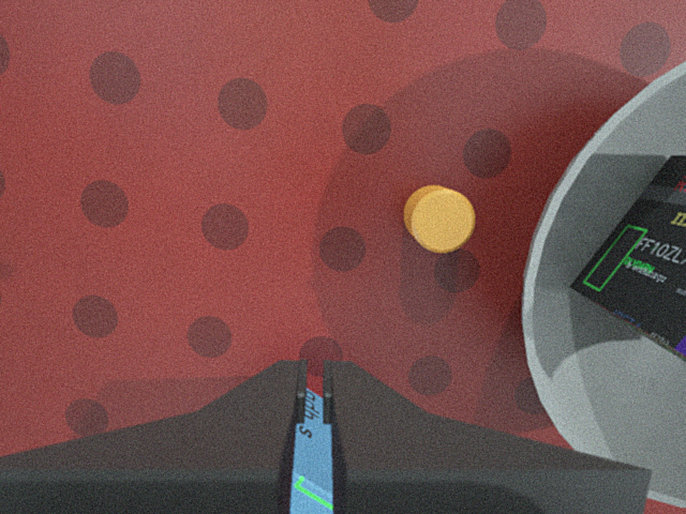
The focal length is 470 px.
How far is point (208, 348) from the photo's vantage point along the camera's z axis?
21.4cm

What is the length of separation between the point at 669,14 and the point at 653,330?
12.8 cm

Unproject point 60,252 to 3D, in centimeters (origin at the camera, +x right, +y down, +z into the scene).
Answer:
(-12.3, -0.2, 20.3)

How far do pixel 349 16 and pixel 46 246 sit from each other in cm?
16.0

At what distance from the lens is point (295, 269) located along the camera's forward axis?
20.6 cm

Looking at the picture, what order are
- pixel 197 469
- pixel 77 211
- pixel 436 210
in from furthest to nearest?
pixel 77 211 > pixel 436 210 > pixel 197 469

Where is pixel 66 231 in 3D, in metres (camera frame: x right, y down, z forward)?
(-0.119, -0.011, 0.201)

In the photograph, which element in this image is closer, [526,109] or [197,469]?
[197,469]

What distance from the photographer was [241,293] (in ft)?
0.683

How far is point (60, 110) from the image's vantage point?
19.0cm

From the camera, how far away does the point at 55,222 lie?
200 millimetres

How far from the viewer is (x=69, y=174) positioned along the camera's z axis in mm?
196

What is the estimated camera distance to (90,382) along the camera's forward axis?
217 millimetres

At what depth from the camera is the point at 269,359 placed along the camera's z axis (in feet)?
0.706

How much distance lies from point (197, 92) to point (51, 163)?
0.068 metres

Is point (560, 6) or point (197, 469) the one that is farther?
point (560, 6)

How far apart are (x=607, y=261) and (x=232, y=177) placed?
0.514 feet
